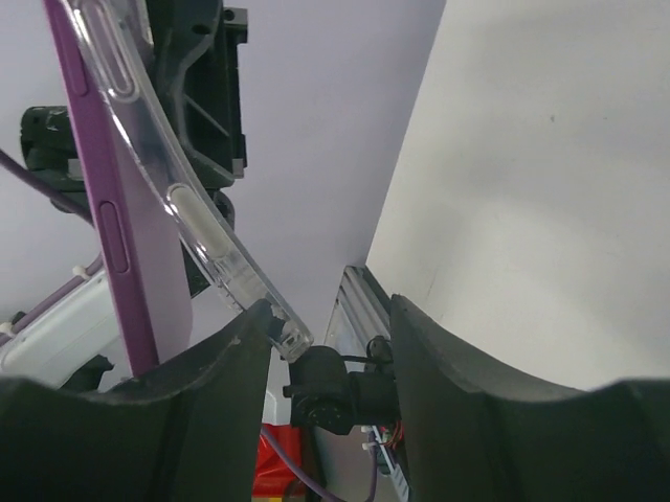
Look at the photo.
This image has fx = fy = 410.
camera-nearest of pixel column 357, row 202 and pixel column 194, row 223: pixel column 194, row 223
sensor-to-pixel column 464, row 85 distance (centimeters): 49
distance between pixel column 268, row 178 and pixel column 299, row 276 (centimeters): 20
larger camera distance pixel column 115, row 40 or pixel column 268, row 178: pixel column 268, row 178
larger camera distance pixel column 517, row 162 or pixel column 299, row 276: pixel column 299, row 276
